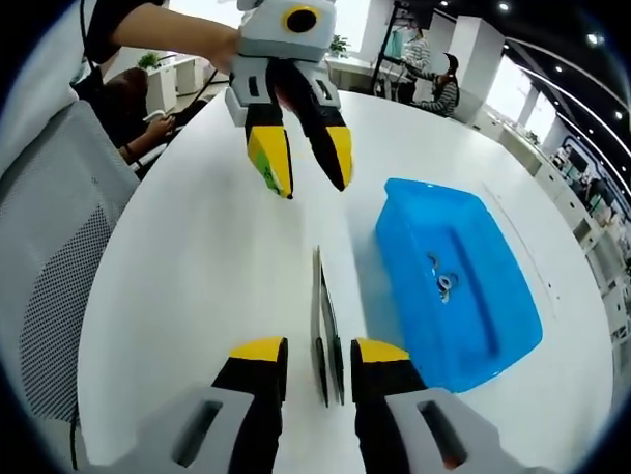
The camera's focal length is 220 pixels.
What's the z-distance of the tweezers @ (x=330, y=330) from the camera?
A. 0.141 m B. 0.249 m
-> A. 0.141 m
Give me the range from the camera to pixel (x=381, y=119).
A. 0.114 m B. 0.223 m C. 0.433 m D. 0.059 m
-> C. 0.433 m
In this picture, how far from the camera is pixel (x=426, y=268)?
A. 0.028 m B. 0.046 m C. 0.125 m D. 0.076 m
-> C. 0.125 m
Camera-to-pixel (x=232, y=159) range?
A. 0.521 m B. 0.254 m C. 1.070 m
-> B. 0.254 m
